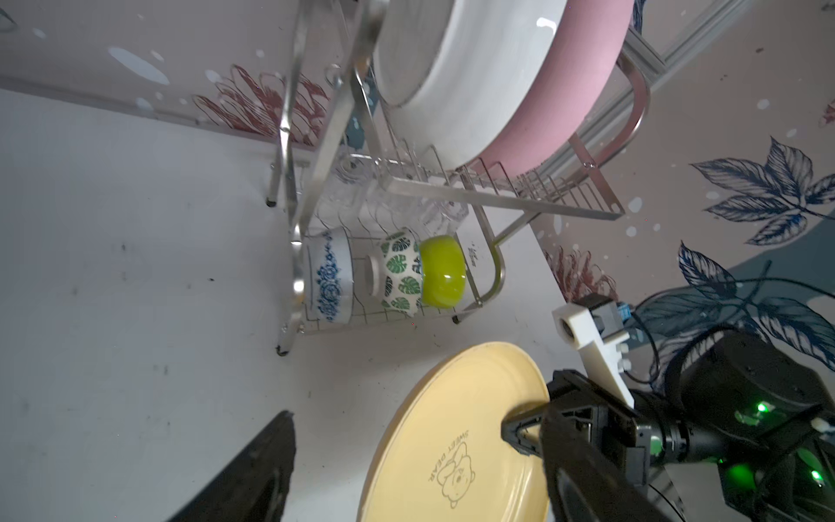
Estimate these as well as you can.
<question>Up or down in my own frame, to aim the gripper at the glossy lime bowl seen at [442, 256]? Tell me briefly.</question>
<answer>Move the gripper down.</answer>
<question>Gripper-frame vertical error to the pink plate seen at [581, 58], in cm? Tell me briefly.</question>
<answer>It's 10.8 cm up in the gripper's frame.</answer>
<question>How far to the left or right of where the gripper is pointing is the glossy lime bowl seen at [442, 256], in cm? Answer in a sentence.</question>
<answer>I need to move sideways to line up with the glossy lime bowl seen at [442, 256], and the move is 4.3 cm right.</answer>
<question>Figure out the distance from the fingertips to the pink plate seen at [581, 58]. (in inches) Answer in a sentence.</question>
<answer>Right now, the pink plate seen at [581, 58] is 8.5 in from the gripper tips.</answer>
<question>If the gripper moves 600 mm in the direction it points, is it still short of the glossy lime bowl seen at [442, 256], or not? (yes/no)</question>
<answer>no</answer>
